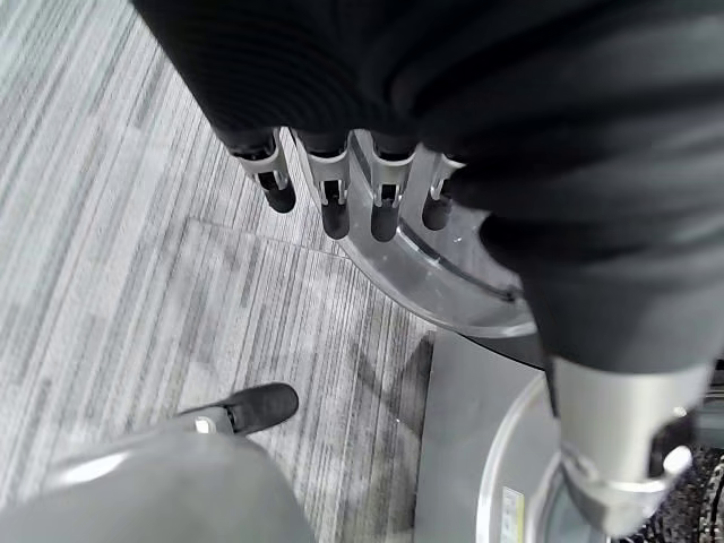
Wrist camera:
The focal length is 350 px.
(1) Quick check: how far is the spot at pixel (218, 207) from the spot at pixel (106, 22)?
(1) 9.8 inches
(2) 14.5 inches
(3) 4.5 inches
(4) 6.6 inches
Solution: 2
(2) From the camera, how far is the spot at pixel (287, 473)?
(1) 21.6 inches
(2) 38.7 inches
(3) 69.3 inches
Solution: 1
(3) I want to know how far the spot at pixel (291, 411) is from the spot at pixel (287, 473).
(1) 3.8 inches
(2) 5.4 inches
(3) 7.8 inches
Solution: 1
(4) Can you estimate how far the spot at pixel (155, 246) is from the spot at pixel (155, 283)?
(1) 11.0 inches
(2) 1.1 inches
(3) 5.1 inches
(4) 2.3 inches
Solution: 4
